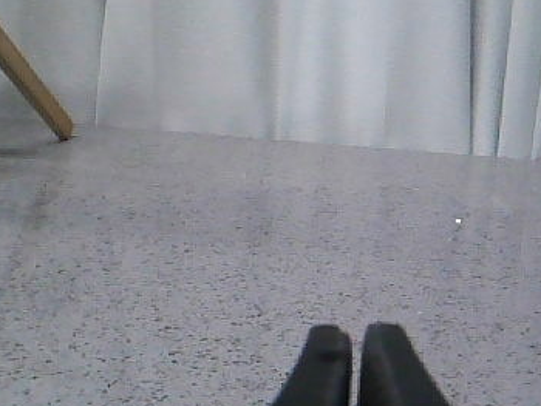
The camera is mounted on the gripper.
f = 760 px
What's the camera depth reading for point (521, 263), in centimetres?
46.9 centimeters.

Depth estimate for point (410, 292), please. In centimetres, please.
42.8 centimeters.

What depth would a depth sensor at the camera report for point (76, 145), in centimetres?
71.2 centimeters.

Please identify which of point (492, 110) and point (249, 354) is nearest the camera.
Point (249, 354).

How far is point (62, 27) from me, looking through this camera, in centimetres?
76.2 centimeters.

